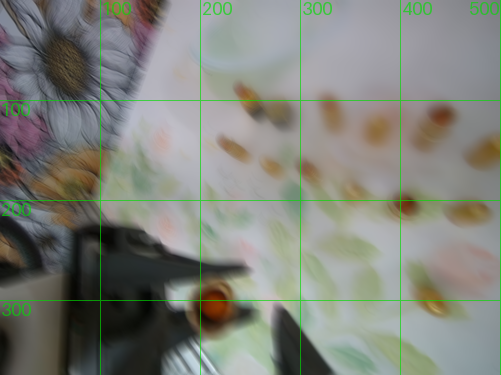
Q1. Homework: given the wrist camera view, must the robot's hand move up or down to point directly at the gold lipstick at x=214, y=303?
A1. Up

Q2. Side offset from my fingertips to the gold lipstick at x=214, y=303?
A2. 0.3 cm left

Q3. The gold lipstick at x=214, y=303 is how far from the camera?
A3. About 8.1 cm

